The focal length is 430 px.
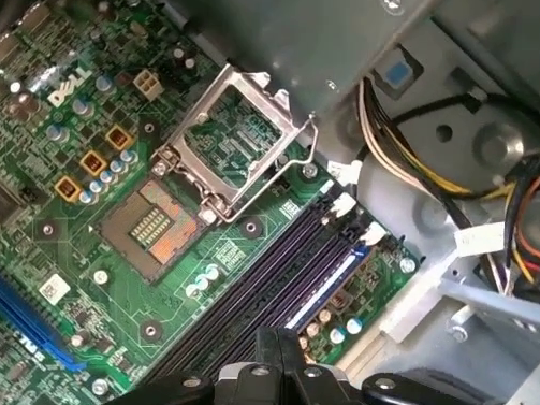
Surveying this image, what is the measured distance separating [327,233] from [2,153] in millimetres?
176

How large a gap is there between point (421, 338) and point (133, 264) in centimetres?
16.5

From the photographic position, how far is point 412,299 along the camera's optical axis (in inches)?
9.29

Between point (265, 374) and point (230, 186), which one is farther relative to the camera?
point (230, 186)

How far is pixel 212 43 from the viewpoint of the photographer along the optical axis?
0.230 meters

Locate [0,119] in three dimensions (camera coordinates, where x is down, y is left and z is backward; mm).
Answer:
(-44, 142, -216)

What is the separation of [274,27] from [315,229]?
0.102 meters

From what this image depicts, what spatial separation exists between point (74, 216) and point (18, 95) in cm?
6.9

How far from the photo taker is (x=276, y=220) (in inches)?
8.86

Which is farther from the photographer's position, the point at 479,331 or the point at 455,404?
the point at 479,331

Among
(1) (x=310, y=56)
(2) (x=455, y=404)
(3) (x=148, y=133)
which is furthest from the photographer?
(3) (x=148, y=133)

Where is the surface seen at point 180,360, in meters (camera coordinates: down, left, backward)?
(0.080, 0.045, -0.212)

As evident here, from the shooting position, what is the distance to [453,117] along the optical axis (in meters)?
0.246

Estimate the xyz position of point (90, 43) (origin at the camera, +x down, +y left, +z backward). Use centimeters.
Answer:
(-8.5, 9.6, -22.1)

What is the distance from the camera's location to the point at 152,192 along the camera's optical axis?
21.8 centimetres

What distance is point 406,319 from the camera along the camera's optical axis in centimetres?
23.3

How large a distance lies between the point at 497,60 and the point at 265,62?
135mm

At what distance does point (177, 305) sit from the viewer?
219mm

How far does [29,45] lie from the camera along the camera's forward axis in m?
0.219

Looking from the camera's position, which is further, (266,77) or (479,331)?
(479,331)

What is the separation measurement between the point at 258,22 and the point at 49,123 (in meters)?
0.126

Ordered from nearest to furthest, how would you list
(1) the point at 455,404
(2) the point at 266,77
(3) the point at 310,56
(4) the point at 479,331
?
(1) the point at 455,404
(3) the point at 310,56
(2) the point at 266,77
(4) the point at 479,331

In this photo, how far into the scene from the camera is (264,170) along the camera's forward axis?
20.5 centimetres
